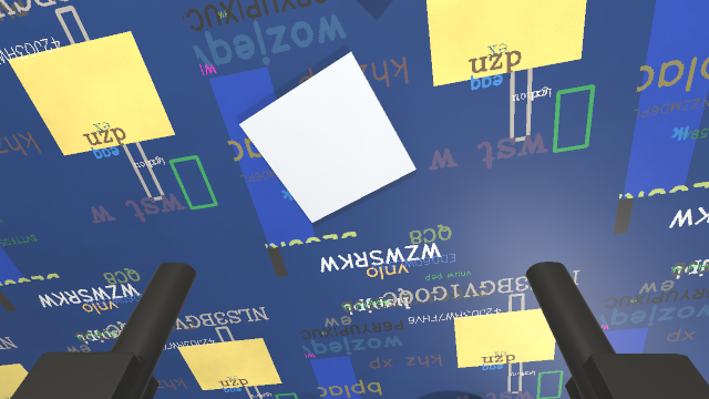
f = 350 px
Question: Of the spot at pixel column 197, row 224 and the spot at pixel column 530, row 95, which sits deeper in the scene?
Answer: The spot at pixel column 197, row 224

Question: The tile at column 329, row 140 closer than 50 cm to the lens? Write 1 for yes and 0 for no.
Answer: 1

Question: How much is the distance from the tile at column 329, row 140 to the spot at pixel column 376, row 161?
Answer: 3.1 cm

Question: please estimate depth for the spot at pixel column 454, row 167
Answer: 21.3 cm

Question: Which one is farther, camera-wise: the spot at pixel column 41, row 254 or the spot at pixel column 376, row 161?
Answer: The spot at pixel column 41, row 254

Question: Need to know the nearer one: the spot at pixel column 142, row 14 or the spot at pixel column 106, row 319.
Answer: The spot at pixel column 142, row 14

